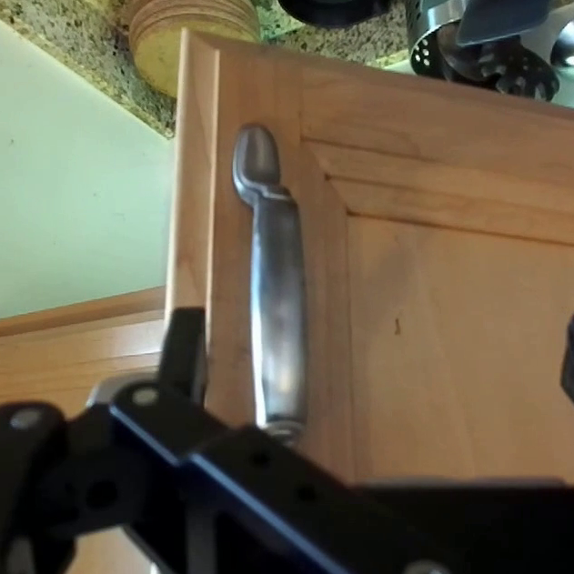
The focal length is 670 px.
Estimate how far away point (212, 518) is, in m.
0.094
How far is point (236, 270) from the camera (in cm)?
19.7
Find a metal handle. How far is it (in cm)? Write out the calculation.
Location: (279, 263)
Endpoints: (251, 286), (304, 281)
Size in the image = √((304 - 251)² + (286 - 281)²) = 53 px
True size ≈ 1.4 cm
Distance from the camera = focal length · true size / size in the image = 670 · 1.4 / 53 = 17.7 cm
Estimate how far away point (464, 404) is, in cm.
21.4
